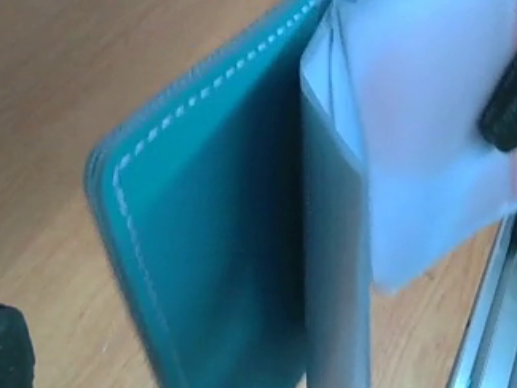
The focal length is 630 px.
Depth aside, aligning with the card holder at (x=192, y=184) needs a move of 2 cm to the left and 2 cm up.
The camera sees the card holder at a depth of 10 cm.
